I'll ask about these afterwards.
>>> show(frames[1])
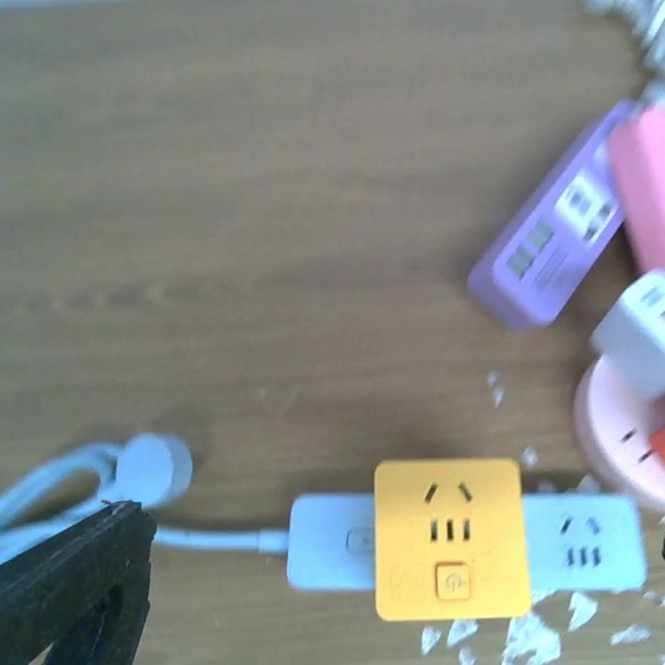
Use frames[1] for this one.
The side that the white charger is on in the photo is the right.
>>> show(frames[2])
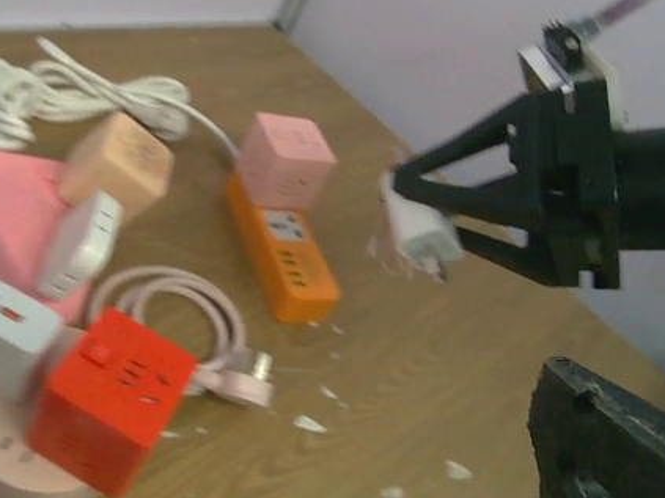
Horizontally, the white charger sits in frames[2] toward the left.
